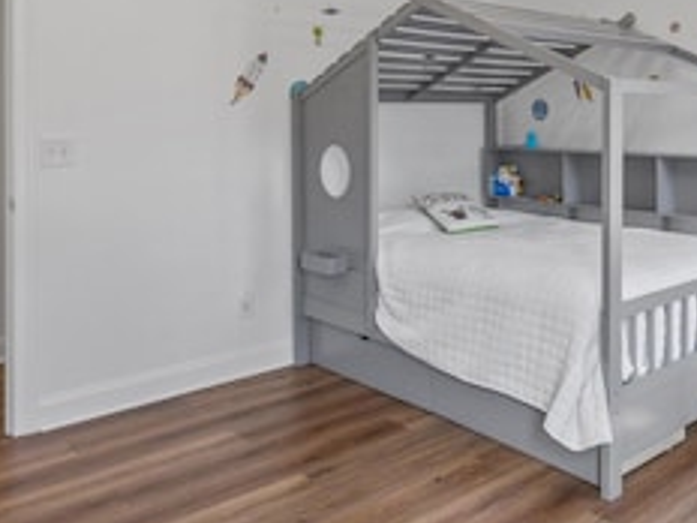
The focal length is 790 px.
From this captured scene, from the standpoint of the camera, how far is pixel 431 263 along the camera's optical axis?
3.19m

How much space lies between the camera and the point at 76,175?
3425 mm

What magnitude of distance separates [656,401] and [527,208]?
1.78 metres

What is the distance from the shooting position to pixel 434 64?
3.81 m

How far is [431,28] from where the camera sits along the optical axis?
3237mm

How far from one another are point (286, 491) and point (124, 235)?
4.42 feet

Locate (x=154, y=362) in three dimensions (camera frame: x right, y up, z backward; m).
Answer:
(-0.77, -0.38, -3.74)

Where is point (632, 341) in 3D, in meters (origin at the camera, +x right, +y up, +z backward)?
(0.96, -0.26, -2.60)

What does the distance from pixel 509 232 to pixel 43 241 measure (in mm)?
1899

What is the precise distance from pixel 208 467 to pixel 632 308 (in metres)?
1.57

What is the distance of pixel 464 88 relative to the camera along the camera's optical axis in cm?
428

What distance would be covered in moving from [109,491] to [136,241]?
3.49 ft

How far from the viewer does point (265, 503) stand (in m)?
2.78

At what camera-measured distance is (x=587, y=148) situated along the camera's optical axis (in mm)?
4048

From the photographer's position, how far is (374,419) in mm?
3372

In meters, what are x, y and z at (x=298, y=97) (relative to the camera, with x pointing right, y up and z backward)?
(-0.21, 0.81, -3.84)

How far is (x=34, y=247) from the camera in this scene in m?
3.39

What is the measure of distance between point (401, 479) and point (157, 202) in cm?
161

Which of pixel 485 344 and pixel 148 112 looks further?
pixel 148 112
